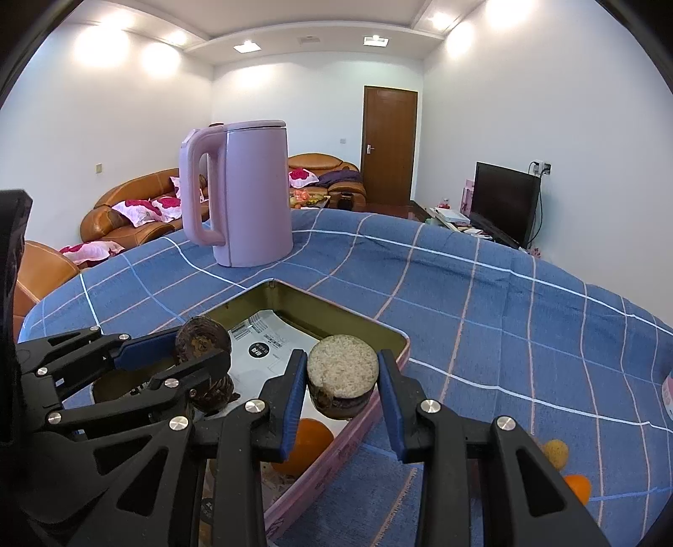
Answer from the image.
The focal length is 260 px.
**Question:** quick check: the surface at (498, 147) or the surface at (317, 184) closer to cam?
**Answer:** the surface at (498, 147)

**Question:** What's the camera depth reading for the surface at (297, 237)?
**Answer:** roughly 0.44 metres

**Question:** I'd like to know which is nearer the camera: the surface at (183, 190) or the surface at (289, 123).
**Answer:** the surface at (183, 190)

